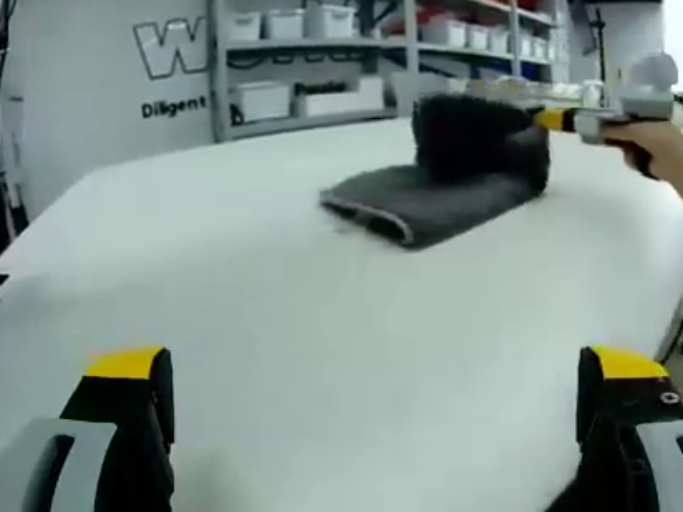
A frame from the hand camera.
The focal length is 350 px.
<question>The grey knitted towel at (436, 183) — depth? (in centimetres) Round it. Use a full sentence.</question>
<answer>The z-distance from the camera to the grey knitted towel at (436, 183) is 38 cm.</answer>
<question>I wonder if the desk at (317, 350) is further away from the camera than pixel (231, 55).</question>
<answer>no</answer>
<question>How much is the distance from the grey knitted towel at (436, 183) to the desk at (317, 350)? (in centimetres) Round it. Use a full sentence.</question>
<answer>The straight-line distance between the grey knitted towel at (436, 183) and the desk at (317, 350) is 26 cm.</answer>
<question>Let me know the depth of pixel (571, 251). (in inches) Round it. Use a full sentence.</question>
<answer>Pixel (571, 251) appears at a camera distance of 10 in.</answer>
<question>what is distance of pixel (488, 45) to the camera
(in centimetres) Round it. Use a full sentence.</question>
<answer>The range from the camera to pixel (488, 45) is 290 cm.</answer>
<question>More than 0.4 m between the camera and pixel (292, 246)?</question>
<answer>no</answer>
